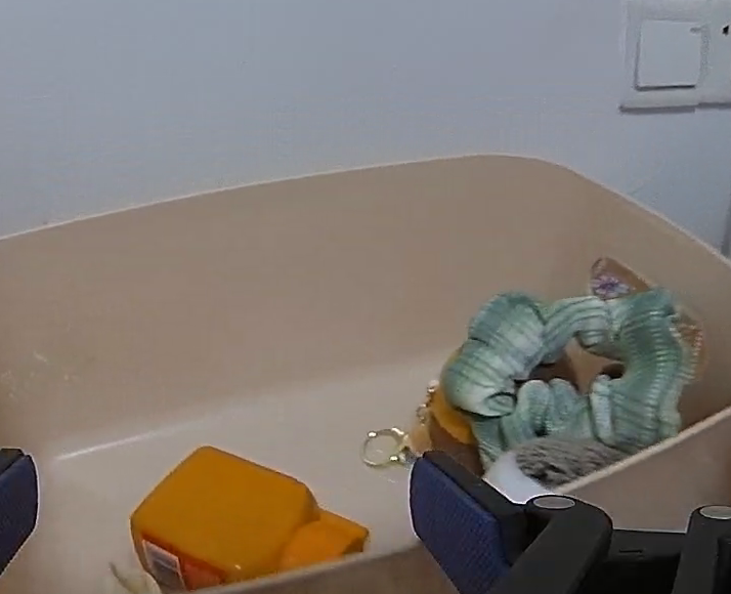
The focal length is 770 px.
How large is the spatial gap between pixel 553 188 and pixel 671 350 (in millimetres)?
128

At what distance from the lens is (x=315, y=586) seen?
0.514ft

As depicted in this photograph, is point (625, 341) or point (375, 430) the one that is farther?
point (375, 430)

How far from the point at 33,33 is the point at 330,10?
0.573ft

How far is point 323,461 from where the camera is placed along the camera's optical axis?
13.94 inches

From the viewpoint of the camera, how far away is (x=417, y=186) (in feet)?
1.185

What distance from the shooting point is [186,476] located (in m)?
0.278

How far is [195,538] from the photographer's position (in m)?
0.254

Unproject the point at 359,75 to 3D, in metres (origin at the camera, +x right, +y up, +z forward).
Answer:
(-0.001, 0.137, 0.463)

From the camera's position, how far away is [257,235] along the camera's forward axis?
340 mm

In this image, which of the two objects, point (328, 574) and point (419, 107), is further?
point (419, 107)

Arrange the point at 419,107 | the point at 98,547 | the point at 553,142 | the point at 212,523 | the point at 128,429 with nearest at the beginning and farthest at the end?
the point at 212,523, the point at 98,547, the point at 128,429, the point at 419,107, the point at 553,142

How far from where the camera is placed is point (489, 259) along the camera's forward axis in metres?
0.390

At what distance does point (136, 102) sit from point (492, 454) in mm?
287

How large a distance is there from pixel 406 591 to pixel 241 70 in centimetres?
34.2

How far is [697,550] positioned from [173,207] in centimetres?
27.3

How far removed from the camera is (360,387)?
0.391 metres

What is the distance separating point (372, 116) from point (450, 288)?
0.144 metres

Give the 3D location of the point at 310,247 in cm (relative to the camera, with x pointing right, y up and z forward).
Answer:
(-2.5, 2.3, 35.4)

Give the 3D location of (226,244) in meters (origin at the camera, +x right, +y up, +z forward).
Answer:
(-0.062, 0.024, 0.337)

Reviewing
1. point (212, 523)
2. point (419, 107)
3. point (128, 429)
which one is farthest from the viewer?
point (419, 107)

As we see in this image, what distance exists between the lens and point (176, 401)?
1.183ft
